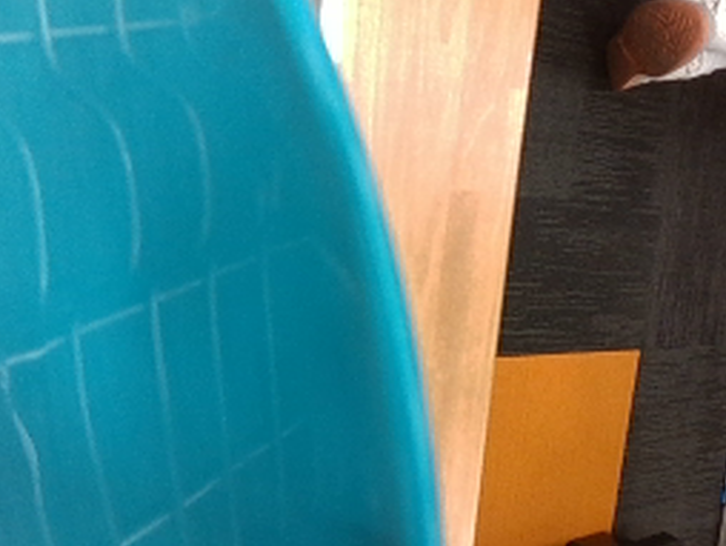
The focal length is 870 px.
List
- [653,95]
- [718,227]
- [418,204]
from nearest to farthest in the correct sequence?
[418,204] < [653,95] < [718,227]

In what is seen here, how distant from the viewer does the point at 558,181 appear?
137.1 centimetres

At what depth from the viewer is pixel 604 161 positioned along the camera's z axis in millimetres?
1420

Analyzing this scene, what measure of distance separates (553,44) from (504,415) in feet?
1.911

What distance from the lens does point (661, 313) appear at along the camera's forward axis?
5.175 ft

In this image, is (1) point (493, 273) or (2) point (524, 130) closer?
(1) point (493, 273)

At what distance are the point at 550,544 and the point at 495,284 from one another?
1.269 metres

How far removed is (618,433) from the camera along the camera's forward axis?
1.580 meters

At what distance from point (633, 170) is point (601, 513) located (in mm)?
621

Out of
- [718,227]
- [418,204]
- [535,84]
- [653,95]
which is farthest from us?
[718,227]

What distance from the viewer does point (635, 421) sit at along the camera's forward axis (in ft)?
5.251

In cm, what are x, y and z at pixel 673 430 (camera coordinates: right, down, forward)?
(58.7, 29.8, 166.9)

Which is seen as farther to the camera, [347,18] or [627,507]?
[627,507]

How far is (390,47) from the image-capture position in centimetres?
33.6

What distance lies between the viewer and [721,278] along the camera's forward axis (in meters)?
1.657

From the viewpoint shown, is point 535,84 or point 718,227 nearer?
point 535,84

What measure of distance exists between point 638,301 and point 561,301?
18.9 centimetres

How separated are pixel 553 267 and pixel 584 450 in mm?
354

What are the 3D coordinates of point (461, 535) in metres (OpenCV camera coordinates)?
(0.046, 0.122, 0.407)

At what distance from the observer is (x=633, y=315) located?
1.538 meters

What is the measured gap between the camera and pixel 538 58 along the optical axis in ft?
4.259

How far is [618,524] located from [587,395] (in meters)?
0.296

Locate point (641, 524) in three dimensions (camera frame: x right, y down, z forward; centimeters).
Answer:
(52.8, 47.7, 167.2)
